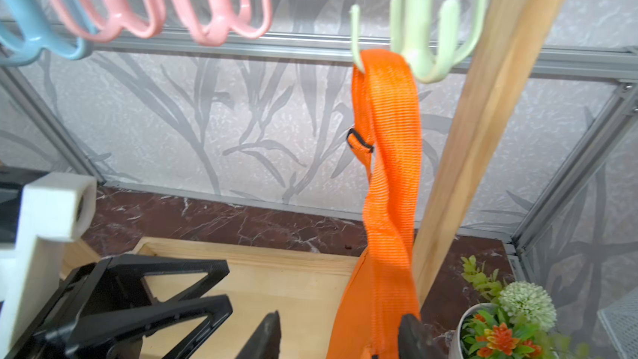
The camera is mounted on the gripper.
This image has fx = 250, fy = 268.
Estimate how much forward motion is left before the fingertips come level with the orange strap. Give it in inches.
Approximately 1.6 inches.
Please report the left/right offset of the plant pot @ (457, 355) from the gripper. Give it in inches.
Around 6.5 inches to the right.
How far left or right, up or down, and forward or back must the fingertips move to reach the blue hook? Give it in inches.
It needs 8.2 inches to the left, 3.6 inches up and 5.3 inches forward.
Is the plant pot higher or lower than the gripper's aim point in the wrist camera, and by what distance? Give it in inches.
Looks like 10.8 inches down.
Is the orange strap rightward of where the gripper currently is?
Yep.
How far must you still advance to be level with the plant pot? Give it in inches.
The plant pot: 6.0 inches.
